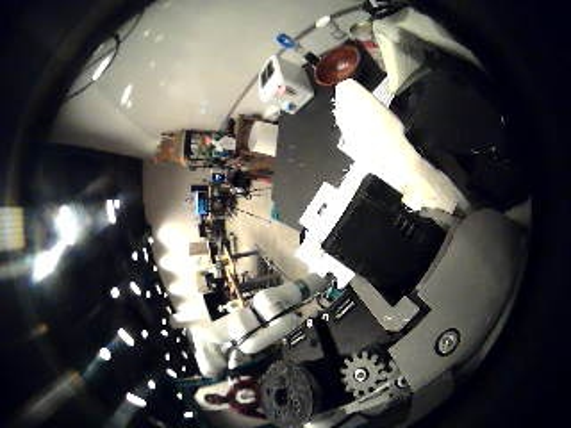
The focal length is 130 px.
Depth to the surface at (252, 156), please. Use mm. It's roughly 1384 millimetres from the lens.
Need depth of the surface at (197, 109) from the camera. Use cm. Looks like 104.7 centimetres.
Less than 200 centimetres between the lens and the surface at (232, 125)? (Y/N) Y
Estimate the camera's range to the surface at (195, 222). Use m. I'd say 4.854 metres.
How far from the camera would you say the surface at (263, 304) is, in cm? 38.1 centimetres, roughly.
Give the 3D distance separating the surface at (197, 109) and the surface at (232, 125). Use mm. Around 447 millimetres.
